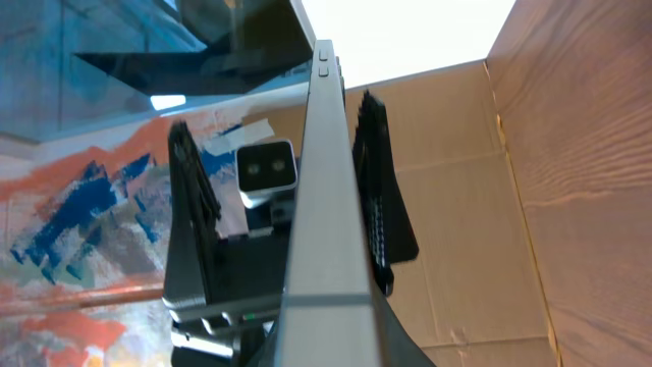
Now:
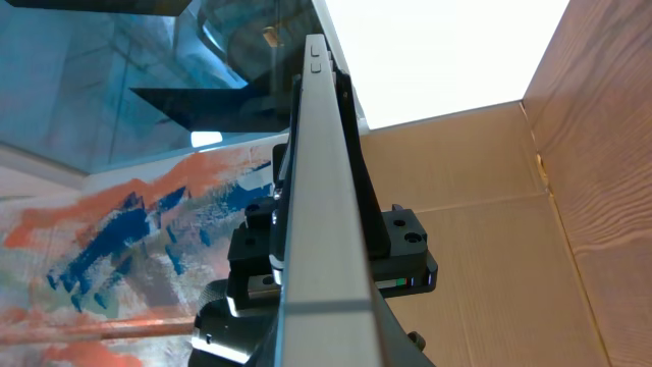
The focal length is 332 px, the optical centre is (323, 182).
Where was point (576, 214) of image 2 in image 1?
[527, 173]
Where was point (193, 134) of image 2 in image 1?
[152, 98]
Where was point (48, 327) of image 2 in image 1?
[21, 301]
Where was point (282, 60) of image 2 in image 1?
[242, 20]
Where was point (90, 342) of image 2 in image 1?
[68, 311]
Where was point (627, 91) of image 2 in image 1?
[578, 64]
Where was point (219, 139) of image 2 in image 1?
[181, 102]
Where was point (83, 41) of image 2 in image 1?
out of view
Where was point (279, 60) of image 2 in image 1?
[239, 21]
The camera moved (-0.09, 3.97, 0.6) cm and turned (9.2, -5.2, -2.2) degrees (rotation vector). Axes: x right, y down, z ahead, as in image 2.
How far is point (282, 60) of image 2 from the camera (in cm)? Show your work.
Same point in image 1: (242, 20)
Lens distortion: small
Without the rotation = (242, 20) rotated by (-9.2, 5.2, 2.2) degrees = (282, 82)
Disparity in y = 82 - 60 = 22 px
Pixels from centre = 82 - 182 = -100 px
Depth = (focal length * move down - pixels from centre * move ahead) / disparity = (332 * 3.97 - (-100) * 0.6) / 22 = (1318.04 - (-60)) / 22 = 1378.04 / 22 = 62.6 cm
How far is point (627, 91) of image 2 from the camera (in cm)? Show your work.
Same point in image 1: (578, 64)
Lens distortion: small
Without the rotation = (578, 64) rotated by (-9.2, 5.2, 2.2) degrees = (621, 125)
Disparity in y = 125 - 91 = 34 px
Pixels from centre = 125 - 182 = -57 px
Depth = (focal length * move down - pixels from centre * move ahead) / disparity = (332 * 3.97 - (-57) * 0.6) / 34 = (1318.04 - (-34.2)) / 34 = 1352.24 / 34 = 39.8 cm
